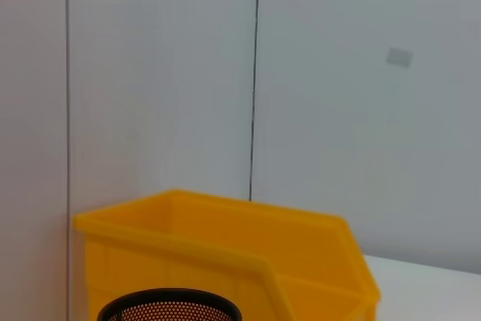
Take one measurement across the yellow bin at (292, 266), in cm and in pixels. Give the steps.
Actual size ~ 23.3 cm
Edges: (86, 263), (375, 307)
Size in the image = sqrt((375 - 86)**2 + (307 - 263)**2) = 292 px
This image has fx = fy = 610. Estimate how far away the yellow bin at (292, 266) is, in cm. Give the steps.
Depth = focal length * actual size / size in the image = 610 * 23.3 / 292 = 48.7 cm
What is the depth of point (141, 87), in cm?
61.6
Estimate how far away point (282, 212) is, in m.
0.54
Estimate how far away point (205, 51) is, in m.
0.74
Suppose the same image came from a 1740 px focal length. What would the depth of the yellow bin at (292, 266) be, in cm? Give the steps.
Depth = focal length * actual size / size in the image = 1740 * 23.3 / 292 = 138.8 cm
